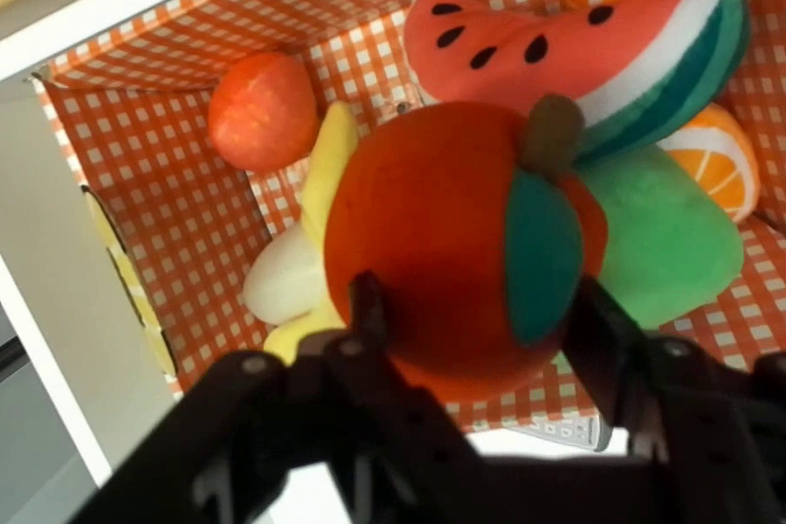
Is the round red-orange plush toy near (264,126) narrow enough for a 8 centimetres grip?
yes
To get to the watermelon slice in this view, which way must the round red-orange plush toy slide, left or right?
right
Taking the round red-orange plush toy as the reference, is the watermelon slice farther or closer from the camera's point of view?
closer
